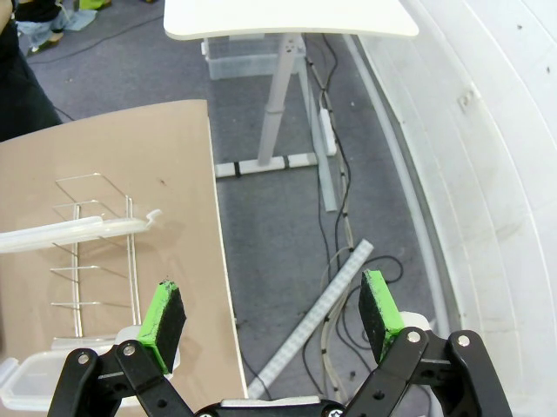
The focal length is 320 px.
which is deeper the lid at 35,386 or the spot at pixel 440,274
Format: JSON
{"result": "spot at pixel 440,274"}
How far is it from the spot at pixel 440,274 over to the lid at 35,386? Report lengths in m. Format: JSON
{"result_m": 1.51}
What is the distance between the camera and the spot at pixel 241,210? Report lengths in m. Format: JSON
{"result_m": 1.36}
